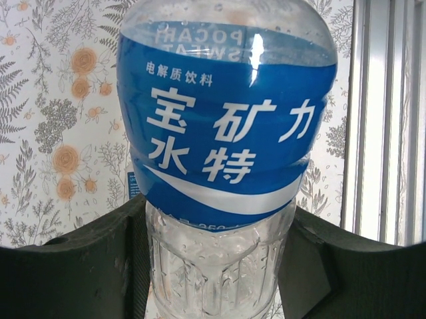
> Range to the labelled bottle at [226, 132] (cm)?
6.0 cm.
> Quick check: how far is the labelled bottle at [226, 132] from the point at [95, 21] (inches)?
16.5 in.
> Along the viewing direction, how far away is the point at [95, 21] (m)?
0.384 m.
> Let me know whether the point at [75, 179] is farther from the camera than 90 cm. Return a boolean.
False
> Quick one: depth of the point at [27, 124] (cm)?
38.5 cm.
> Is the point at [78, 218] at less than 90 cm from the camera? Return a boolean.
True
